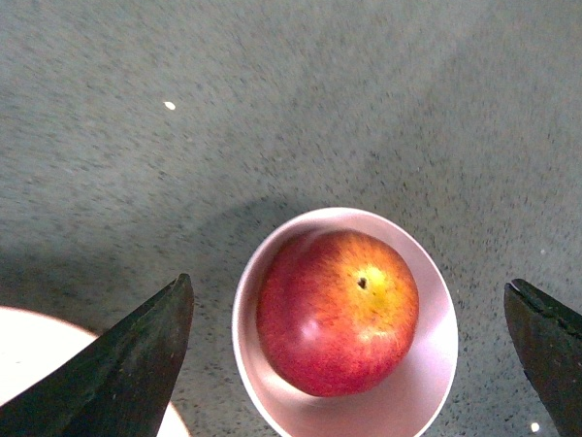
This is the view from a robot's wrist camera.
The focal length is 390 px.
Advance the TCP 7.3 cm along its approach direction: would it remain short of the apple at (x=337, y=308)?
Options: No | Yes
No
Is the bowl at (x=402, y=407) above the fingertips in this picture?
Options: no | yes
no
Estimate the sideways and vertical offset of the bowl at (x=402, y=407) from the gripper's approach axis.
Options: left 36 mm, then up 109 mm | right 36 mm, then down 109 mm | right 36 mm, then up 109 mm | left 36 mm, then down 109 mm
right 36 mm, then down 109 mm
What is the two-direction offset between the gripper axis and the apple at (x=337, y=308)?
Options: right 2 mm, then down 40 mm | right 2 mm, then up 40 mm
right 2 mm, then down 40 mm
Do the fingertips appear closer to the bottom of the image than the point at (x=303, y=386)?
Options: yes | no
no
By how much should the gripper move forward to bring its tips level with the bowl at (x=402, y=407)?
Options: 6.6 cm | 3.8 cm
3.8 cm
